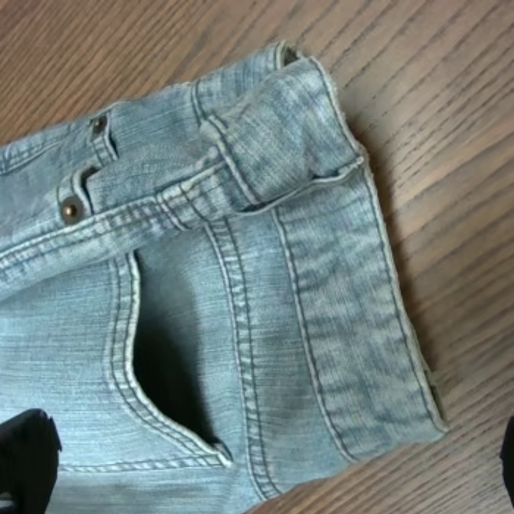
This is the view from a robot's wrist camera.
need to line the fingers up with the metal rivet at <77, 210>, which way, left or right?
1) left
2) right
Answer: 1)
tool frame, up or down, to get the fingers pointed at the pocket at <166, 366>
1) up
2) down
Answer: 2)
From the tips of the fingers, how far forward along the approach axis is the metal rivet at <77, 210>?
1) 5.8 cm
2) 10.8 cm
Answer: 2)
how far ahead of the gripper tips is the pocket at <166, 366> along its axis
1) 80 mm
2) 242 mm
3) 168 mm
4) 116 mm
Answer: 4)
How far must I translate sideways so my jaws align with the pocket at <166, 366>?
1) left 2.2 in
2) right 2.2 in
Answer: 1)
